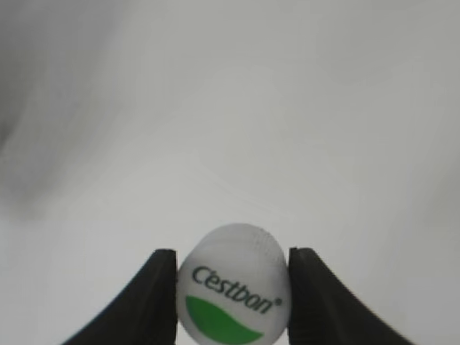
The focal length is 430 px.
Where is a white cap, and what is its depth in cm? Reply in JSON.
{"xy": [233, 300], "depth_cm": 10.5}
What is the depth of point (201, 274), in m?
0.10
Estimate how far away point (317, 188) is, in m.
0.27
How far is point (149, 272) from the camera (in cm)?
10.1
